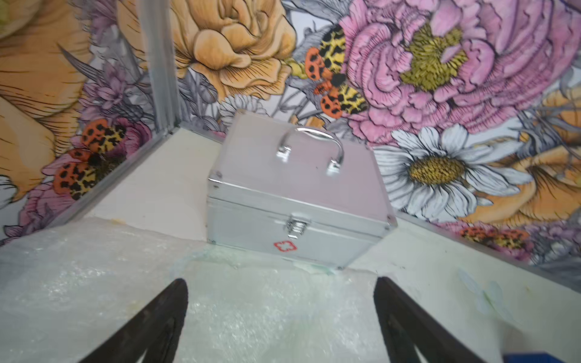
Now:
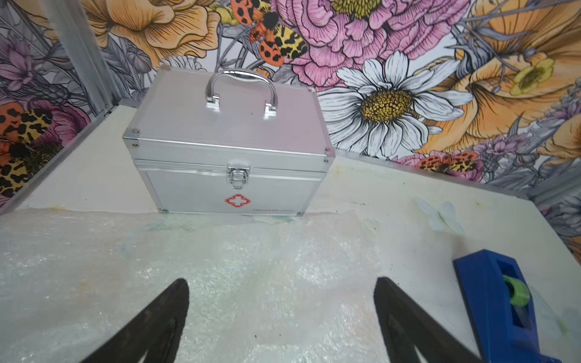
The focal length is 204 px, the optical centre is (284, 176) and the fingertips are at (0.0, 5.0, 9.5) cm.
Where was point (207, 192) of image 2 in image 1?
[260, 234]
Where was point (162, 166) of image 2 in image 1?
[231, 207]
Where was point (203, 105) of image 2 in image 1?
[274, 154]
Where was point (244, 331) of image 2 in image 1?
out of view
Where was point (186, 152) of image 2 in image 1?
[257, 199]
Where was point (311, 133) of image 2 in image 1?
[373, 198]
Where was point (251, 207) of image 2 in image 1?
[295, 253]
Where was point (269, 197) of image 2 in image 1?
[317, 249]
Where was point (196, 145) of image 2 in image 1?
[269, 195]
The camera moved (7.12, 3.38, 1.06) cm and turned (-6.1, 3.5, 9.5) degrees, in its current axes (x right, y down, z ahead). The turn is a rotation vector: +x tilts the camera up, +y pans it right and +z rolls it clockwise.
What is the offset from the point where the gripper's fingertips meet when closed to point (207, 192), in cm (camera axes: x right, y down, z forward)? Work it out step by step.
Match in image 1: (260, 234)
Lens distortion: small
Without the rotation = (260, 234) rotated by (6.1, -3.5, -9.5) degrees = (256, 216)
Disparity in x = 256 - 207 = 49 px
Pixels from centre = 256 - 284 = -28 px
Depth = (focal length × move right - pixels from centre × move ahead) / disparity = (204 × 7.12 - (-28) × 1.06) / 49 = (1452.48 - (-29.68)) / 49 = 1482.16 / 49 = 30.2 cm
Right of the camera ≈ -11.5 cm
Down from the camera ≈ 2.2 cm
Offset = (right, down, depth) - fingertips = (-11.5, 2.2, 30.2) - (0.0, 5.0, 9.5) = (-11.5, -2.8, 20.7) cm
Between the fingers? no
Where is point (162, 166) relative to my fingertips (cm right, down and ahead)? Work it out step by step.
Match in image 1: (231, 207)
Lens distortion: small
Without the rotation = (231, 207) rotated by (6.1, -3.5, -9.5) degrees = (222, 195)
Disparity in x = 222 - 162 = 60 px
Pixels from centre = 222 - 284 = -62 px
Depth = (focal length × move right - pixels from centre × move ahead) / disparity = (204 × 7.12 - (-62) × 1.06) / 60 = (1452.48 - (-65.72)) / 60 = 1518.2 / 60 = 25.3 cm
Right of the camera = (x - centre x) × depth / focal length = (162 - 284) × 25.3 / 204 = -15.1 cm
Down from the camera = (y - centre y) × depth / focal length = (166 - 176) × 25.3 / 204 = -1.2 cm
Offset = (right, down, depth) - fingertips = (-15.1, -1.2, 25.3) - (0.0, 5.0, 9.5) = (-15.1, -6.2, 15.8) cm
Between the fingers? no
